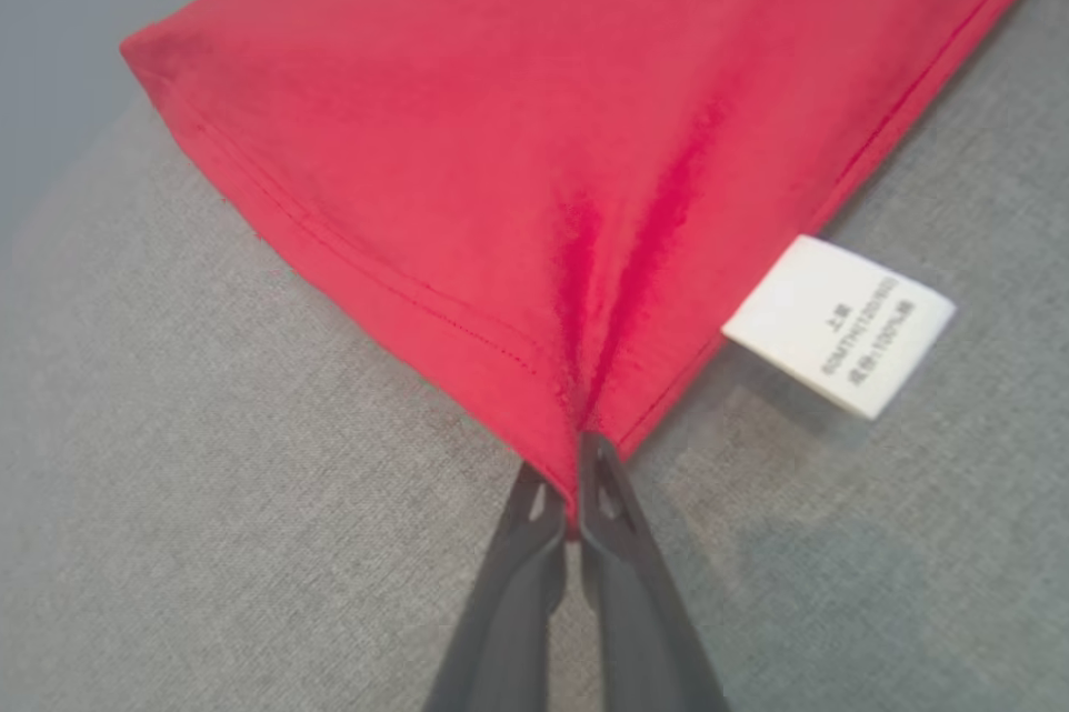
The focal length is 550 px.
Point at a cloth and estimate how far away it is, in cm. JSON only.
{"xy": [533, 164], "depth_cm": 15.2}
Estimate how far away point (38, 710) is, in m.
0.161
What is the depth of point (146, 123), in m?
0.243
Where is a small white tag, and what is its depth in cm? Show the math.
Position in the image: (835, 320)
Opposite edges: (766, 274), (916, 366)
Size in the image = √((916 − 766)² + (366 − 274)²) = 176 px
Real size ≈ 3.2 cm
Distance from the camera = focal length × real size / size in the image = 550 × 3.2 / 176 = 10.0 cm
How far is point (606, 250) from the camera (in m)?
0.136
